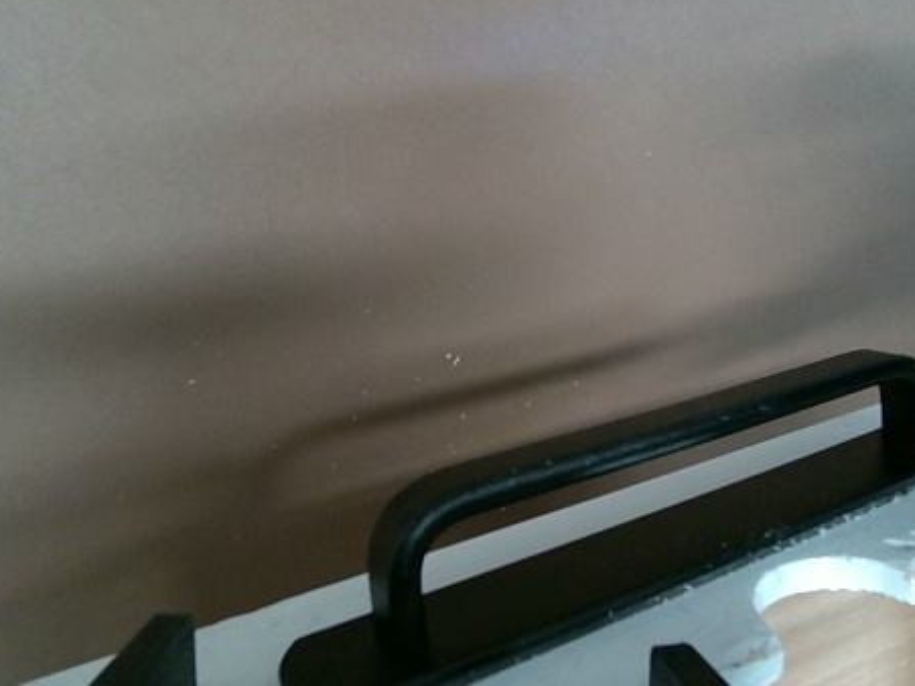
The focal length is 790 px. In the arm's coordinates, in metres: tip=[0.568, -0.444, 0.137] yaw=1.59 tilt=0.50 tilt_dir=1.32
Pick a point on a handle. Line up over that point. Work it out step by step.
Handle: pixel (429, 506)
Spot straight below the gripper: (429, 634)
Error right in the picture ≈ 0.004 m
Error up in the picture ≈ 0.025 m
Picture right, in the arm's axes = (cos(yaw), sin(yaw)) = (cos(1.59), sin(1.59)) = (-0.019, 1.000)
Picture up, in the arm's axes = (-sin(yaw), cos(yaw)) = (-1.000, -0.019)
Move = error right × picture right + error up × picture up = 0.004 × (-0.019, 1.000) + 0.025 × (-1.000, -0.019) = (-0.025, 0.004) m
New position = tip + move = (0.568, -0.444) + (-0.025, 0.004) = (0.543, -0.440) m
Length of the move = √((-0.025)² + 0.004²) = 0.025 m
Lined up already (within 0.02 m)? 0.025 ≥ 0.02, so no
